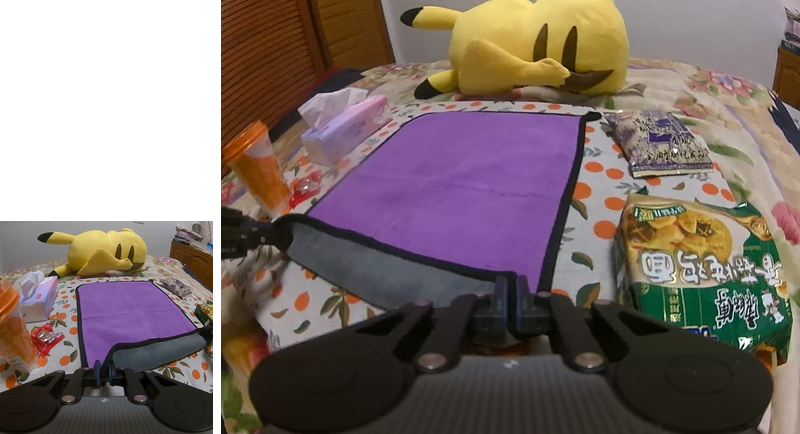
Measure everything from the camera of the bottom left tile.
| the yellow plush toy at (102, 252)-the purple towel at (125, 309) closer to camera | the purple towel |
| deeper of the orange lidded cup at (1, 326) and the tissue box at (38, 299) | the tissue box |
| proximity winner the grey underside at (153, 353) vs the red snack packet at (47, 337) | the grey underside |
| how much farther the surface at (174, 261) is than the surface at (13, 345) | 69.5 centimetres |
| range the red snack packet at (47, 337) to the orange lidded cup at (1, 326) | 12.0 centimetres |
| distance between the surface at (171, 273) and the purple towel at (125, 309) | 60.9 centimetres |
